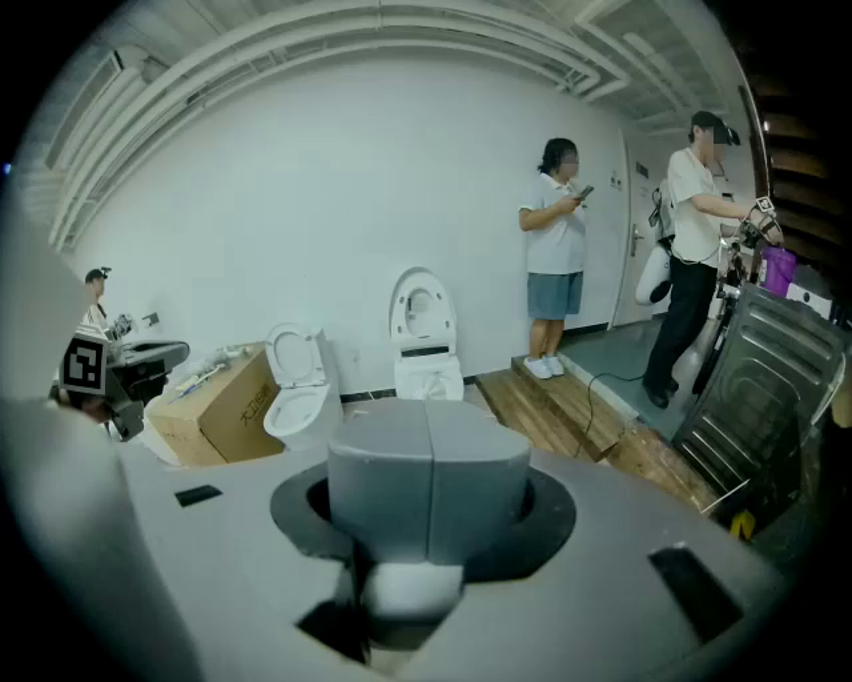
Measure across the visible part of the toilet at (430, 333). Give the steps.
True size ~ 41.7 cm
Endpoints: (390, 338), (456, 331)
Apparent size = sqrt((456 - 390)**2 + (338 - 331)**2) = 66 px
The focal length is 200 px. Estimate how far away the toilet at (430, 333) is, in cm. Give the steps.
Depth = focal length * true size / apparent size = 200 * 41.7 / 66 = 126.4 cm
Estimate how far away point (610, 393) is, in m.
1.048
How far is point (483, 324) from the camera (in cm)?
153.9
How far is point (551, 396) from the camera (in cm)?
123.9
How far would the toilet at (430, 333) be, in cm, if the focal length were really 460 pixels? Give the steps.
Depth = focal length * true size / apparent size = 460 * 41.7 / 66 = 290.6 cm
